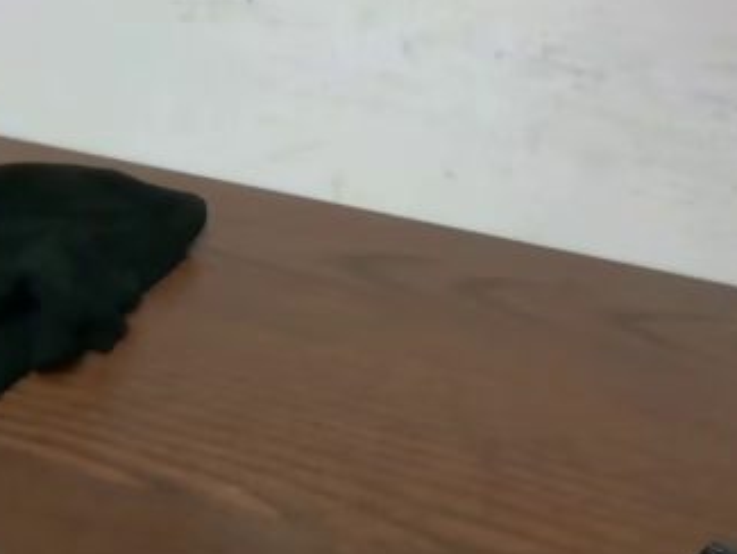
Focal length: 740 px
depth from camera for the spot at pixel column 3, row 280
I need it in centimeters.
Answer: 36.6 cm
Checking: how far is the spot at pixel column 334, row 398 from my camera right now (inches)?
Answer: 15.6 in
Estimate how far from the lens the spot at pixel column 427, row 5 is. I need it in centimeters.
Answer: 55.3 cm
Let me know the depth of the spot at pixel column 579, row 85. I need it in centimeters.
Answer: 57.0 cm
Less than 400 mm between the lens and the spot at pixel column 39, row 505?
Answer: yes
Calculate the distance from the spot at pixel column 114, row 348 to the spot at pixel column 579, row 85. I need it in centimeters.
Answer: 38.9 cm
